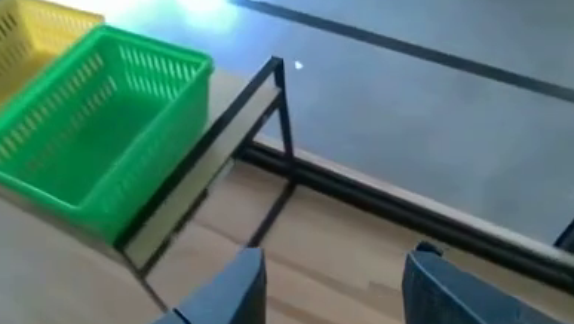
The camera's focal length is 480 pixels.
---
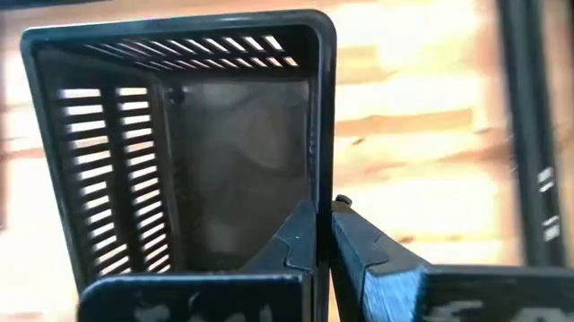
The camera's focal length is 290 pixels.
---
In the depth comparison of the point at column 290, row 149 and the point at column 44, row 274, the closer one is the point at column 290, row 149.
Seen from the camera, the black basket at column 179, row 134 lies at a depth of 0.176 meters.
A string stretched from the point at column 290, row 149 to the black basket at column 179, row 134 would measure 0.069 meters.
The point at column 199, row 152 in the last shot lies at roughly 0.176 meters from the camera.
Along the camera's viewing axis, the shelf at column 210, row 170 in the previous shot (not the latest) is 0.360 meters out.
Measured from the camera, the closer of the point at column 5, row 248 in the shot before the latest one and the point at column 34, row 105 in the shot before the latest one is the point at column 34, row 105 in the shot before the latest one.
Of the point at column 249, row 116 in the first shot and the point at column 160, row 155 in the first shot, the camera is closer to the point at column 160, row 155 in the first shot.
